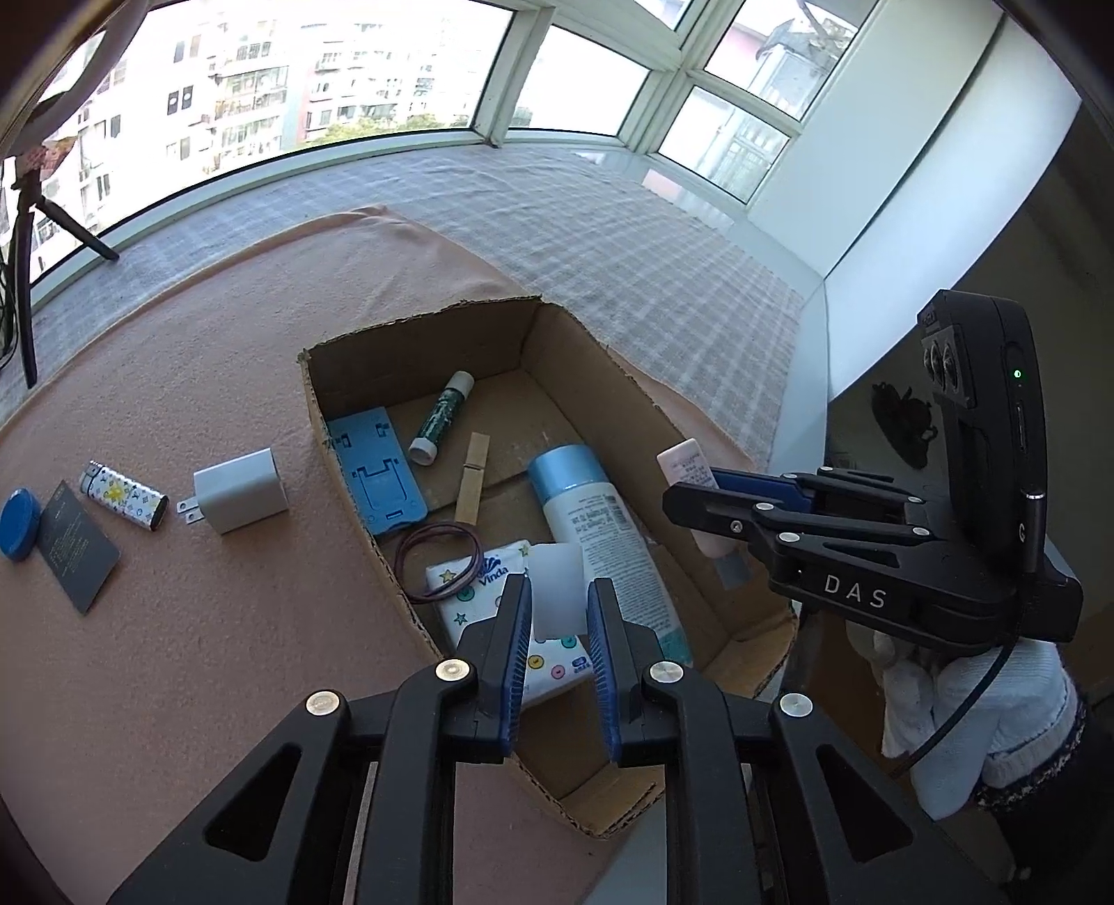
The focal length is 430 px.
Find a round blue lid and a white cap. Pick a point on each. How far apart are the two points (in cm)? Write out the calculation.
Round blue lid: pixel (562, 469), depth ≈ 24.3 cm
White cap: pixel (423, 450), depth ≈ 22.7 cm
Difference in the image plane ≈ 7.7 cm
Depth difference = 24.3 - 22.7 = 1.6 cm
Distance = √(difference in the image plane² + depth difference²) = √(7.7² + 1.6²) = 7.9 cm
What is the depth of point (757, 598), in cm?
22.6
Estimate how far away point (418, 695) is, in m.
0.07
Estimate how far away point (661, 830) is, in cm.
17.4
